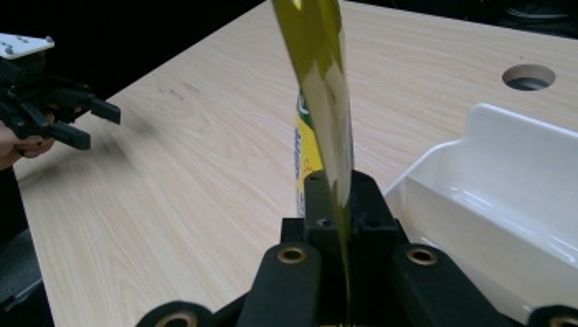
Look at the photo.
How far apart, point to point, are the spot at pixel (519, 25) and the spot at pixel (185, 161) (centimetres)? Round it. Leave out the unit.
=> 175
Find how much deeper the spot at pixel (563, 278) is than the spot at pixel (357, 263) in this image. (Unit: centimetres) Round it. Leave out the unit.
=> 12
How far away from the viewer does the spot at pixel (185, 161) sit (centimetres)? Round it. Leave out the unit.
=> 46
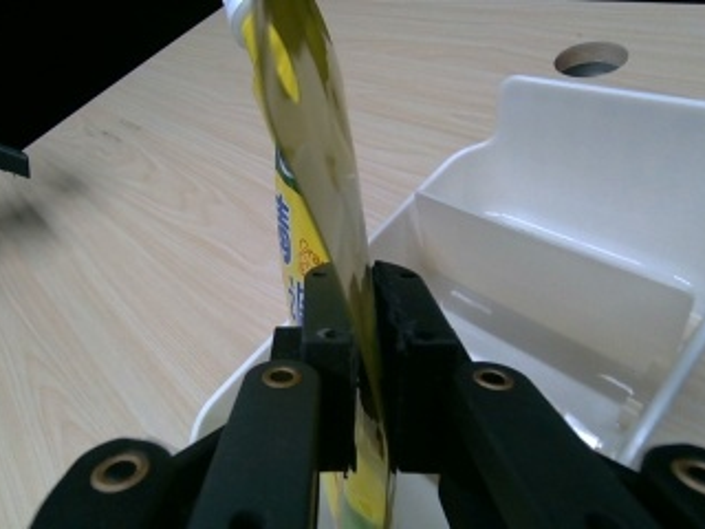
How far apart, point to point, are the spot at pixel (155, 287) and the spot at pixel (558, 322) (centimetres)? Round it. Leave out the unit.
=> 27
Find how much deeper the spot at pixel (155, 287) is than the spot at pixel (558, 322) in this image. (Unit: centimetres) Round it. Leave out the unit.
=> 11
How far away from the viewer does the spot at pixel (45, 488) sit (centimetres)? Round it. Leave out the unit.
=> 27
